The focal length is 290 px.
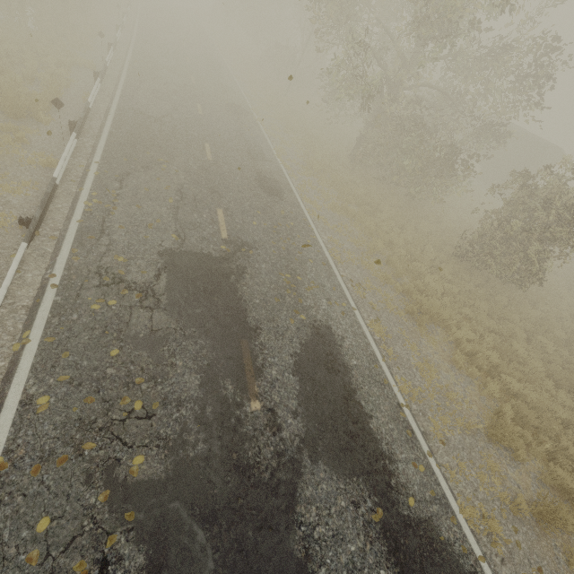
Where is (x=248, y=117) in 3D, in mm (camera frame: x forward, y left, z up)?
(17391, 2310, 10299)

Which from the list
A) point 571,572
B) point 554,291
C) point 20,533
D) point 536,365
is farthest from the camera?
point 554,291

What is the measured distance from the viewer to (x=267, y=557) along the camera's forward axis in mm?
3957

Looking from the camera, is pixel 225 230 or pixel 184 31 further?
pixel 184 31

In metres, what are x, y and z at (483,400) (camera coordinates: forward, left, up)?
(8.05, -5.53, -3.18)

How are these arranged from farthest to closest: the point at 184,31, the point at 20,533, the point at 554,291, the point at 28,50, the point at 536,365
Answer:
the point at 184,31 → the point at 554,291 → the point at 28,50 → the point at 536,365 → the point at 20,533

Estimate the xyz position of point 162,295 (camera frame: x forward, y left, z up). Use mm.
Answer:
(6316, 2734, -188)

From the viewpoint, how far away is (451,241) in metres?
14.6

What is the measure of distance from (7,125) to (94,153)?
7.67 ft

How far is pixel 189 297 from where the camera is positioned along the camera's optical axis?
6.52 meters

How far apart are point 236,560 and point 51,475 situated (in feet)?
8.87

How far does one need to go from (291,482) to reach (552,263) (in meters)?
11.4

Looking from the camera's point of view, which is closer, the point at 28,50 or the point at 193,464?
the point at 193,464

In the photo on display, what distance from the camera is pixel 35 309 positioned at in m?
5.29

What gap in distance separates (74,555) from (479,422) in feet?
27.9

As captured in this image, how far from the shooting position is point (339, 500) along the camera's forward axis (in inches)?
188

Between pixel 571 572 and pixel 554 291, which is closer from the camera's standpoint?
pixel 571 572

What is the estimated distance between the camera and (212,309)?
6.50 meters

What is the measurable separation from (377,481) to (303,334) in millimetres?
3220

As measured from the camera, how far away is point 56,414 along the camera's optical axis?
4.28 metres

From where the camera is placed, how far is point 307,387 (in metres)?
6.02

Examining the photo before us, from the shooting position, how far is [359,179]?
54.4 feet
